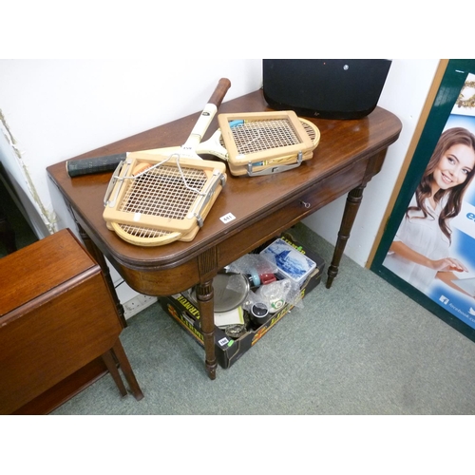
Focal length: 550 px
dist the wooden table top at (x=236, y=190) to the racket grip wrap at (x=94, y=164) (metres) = 0.38
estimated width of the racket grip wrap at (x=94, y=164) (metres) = 0.04
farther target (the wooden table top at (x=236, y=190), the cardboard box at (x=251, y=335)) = cardboard box
